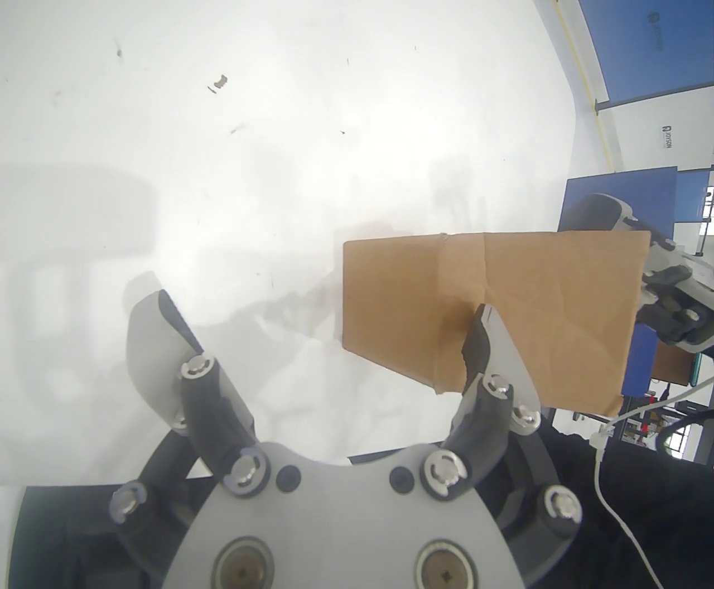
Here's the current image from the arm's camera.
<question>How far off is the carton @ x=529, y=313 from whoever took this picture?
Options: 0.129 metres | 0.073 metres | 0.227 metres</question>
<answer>0.129 metres</answer>
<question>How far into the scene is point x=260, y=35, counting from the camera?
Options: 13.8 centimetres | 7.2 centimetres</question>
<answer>13.8 centimetres</answer>
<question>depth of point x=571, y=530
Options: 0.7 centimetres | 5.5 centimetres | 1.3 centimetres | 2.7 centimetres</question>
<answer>5.5 centimetres</answer>
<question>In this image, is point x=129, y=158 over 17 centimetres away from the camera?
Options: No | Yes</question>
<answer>No</answer>
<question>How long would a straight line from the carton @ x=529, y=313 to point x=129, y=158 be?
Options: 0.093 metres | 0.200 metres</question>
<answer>0.200 metres</answer>
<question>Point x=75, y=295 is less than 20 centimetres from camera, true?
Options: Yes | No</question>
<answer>Yes</answer>
